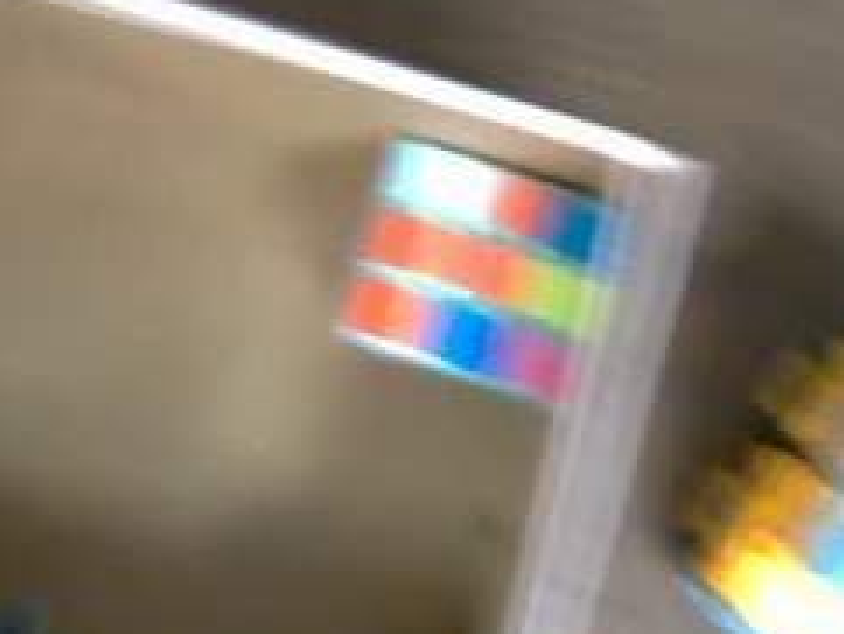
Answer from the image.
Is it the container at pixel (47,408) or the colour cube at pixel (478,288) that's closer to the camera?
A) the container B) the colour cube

B) the colour cube

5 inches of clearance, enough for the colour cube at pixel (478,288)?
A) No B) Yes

B) Yes

